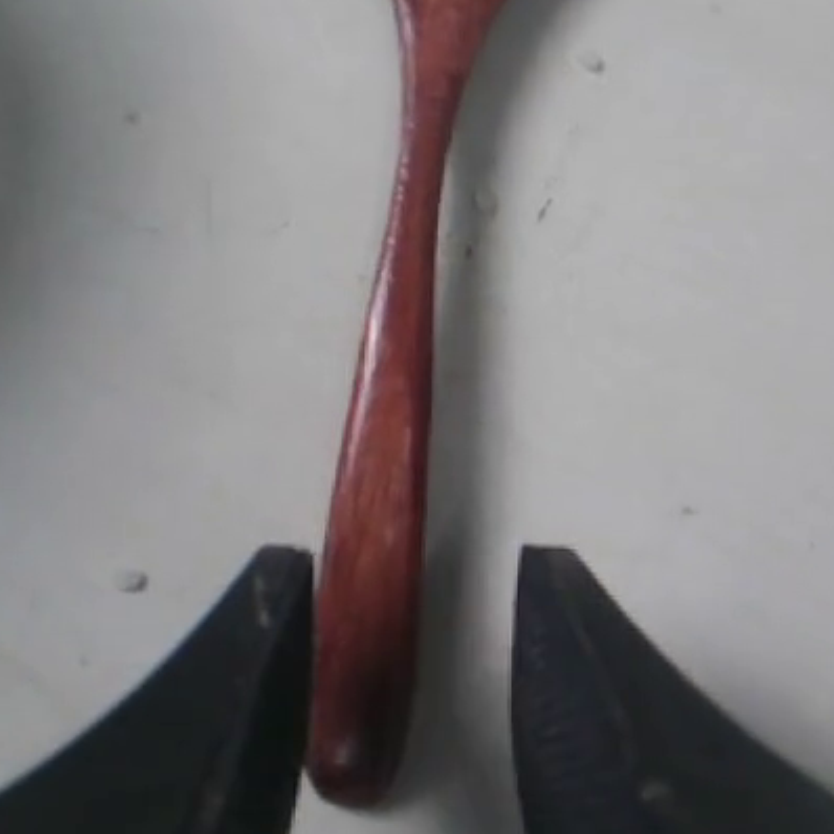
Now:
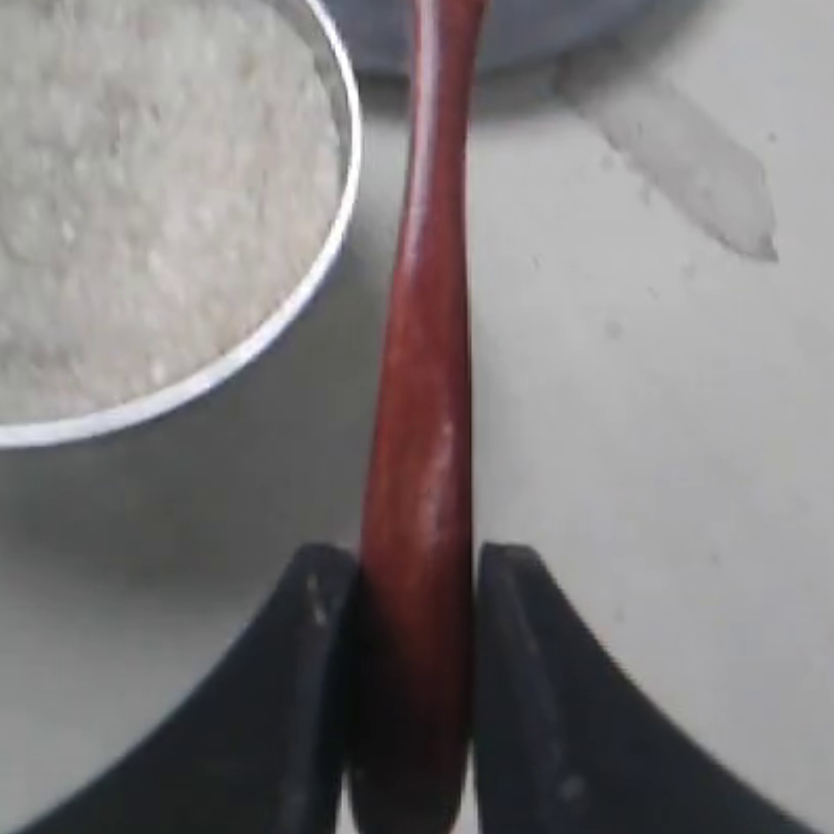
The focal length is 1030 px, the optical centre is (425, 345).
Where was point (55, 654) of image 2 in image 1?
out of view
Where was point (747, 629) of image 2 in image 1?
[672, 129]
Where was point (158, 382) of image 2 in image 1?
out of view
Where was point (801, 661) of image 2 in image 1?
[769, 139]
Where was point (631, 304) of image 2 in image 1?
out of view
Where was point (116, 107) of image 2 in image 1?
out of view
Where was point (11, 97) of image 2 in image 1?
out of view
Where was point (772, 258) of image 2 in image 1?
out of view
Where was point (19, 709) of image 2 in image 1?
out of view
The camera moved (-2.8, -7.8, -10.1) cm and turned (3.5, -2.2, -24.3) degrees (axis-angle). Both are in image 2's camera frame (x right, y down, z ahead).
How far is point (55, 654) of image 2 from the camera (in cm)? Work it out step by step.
Match in image 1: out of view, so can't triangulate
Depth ≈ 24.7 cm
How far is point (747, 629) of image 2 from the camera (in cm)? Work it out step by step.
Match in image 1: (672, 129)
Lens distortion: small
Corrected for the turn = (672, 129) rotated by (-3.5, 2.2, 24.3) degrees = (766, 319)
Parallax in y = 319 − 629 = -310 px
Pixels from centre = 319 − 345 = -26 px
Depth = (focal length × move down − pixels from centre × move ahead) ÷ parallax = (1030 × (-7.8) − (-26) × (-10.1)) ÷ (-310) = (-8034 − 262.6) ÷ (-310) = -8296.6 ÷ (-310) = 26.8 cm
